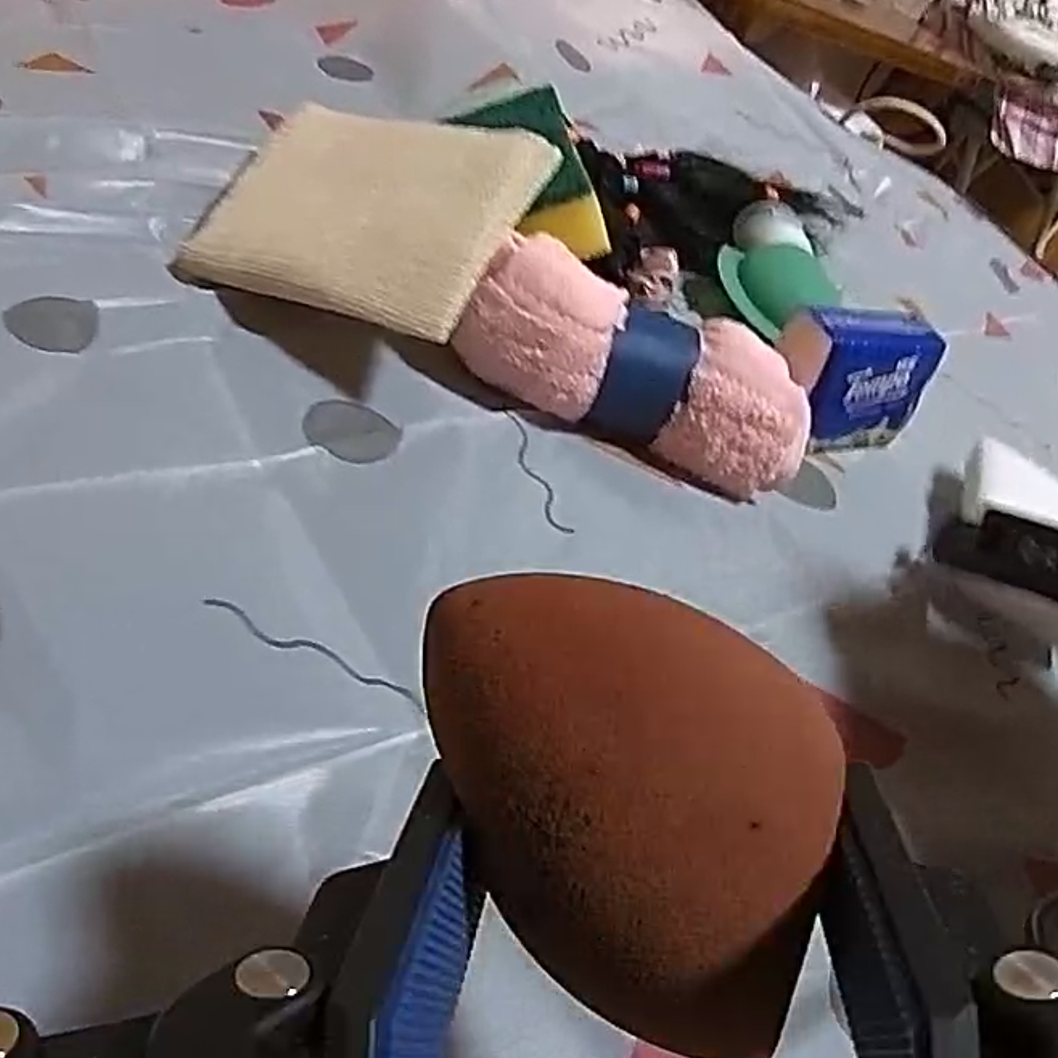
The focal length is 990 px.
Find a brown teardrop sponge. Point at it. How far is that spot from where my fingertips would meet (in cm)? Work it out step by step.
Where the fingertips would meet: pixel (645, 779), depth ≈ 13.1 cm
Brown teardrop sponge: pixel (647, 775), depth ≈ 9.8 cm
Ahead = object depth - fingertip depth = 9.8 - 13.1 = -3.3 cm
Right of the fingertips ≈ 0.0 cm
Down from the fingertips ≈ -0.9 cm
Total distance = sqrt(ahead^2 + right^2 + down^2) = sqrt((-3.3)^2 + 0.0^2 + (-0.9)^2) = 3.4 cm
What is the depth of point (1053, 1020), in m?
0.066
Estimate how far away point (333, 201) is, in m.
0.296
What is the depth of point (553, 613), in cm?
10.9
